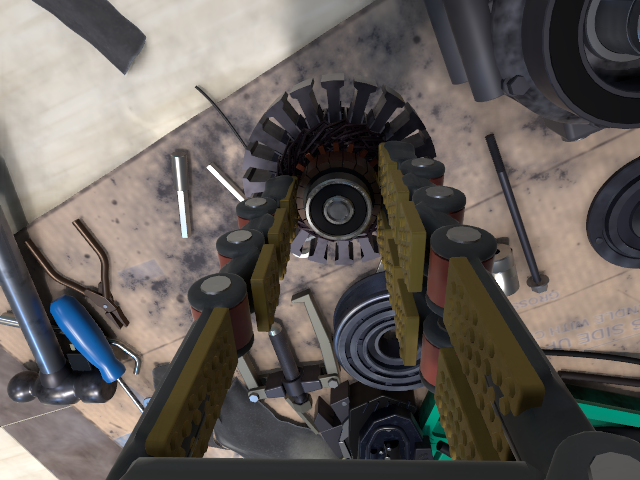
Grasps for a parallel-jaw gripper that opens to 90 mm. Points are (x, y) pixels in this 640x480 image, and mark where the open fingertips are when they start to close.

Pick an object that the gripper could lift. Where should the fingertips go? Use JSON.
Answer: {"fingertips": [[497, 222], [531, 208]]}

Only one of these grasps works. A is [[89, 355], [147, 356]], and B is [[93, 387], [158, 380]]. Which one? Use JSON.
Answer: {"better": "A", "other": "off_balance"}

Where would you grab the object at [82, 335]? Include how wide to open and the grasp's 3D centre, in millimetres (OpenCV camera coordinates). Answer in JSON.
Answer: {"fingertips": [[77, 353], [147, 350]], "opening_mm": 76, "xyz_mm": [-214, 115, 453]}

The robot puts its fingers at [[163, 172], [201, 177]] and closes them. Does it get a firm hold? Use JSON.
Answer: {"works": true}

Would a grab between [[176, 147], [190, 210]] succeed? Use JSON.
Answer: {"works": false, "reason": "finger_hits_object"}

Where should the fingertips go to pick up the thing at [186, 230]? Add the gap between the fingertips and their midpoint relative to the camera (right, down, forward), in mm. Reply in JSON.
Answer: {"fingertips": [[156, 191], [214, 184]], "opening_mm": 51, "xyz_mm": [-113, -43, 368]}

